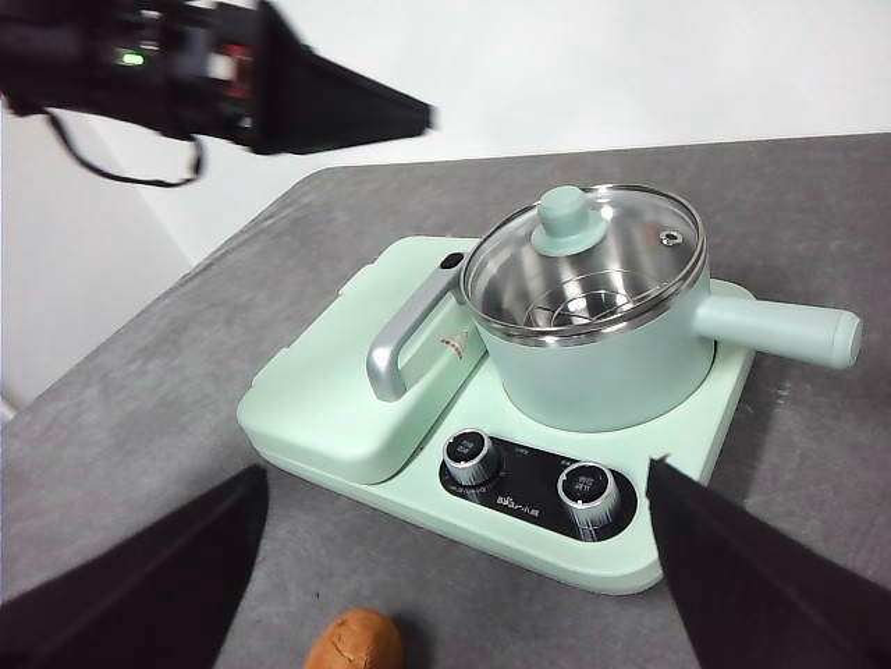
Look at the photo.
gripper line to the potato near (364,640), vertical (wrist cam) ... 22.8 centimeters down
TCP approach distance the pot near (599,317) ... 24.5 centimeters
L/R offset from the jaws to the lid near (589,261) ... 8.2 centimeters right
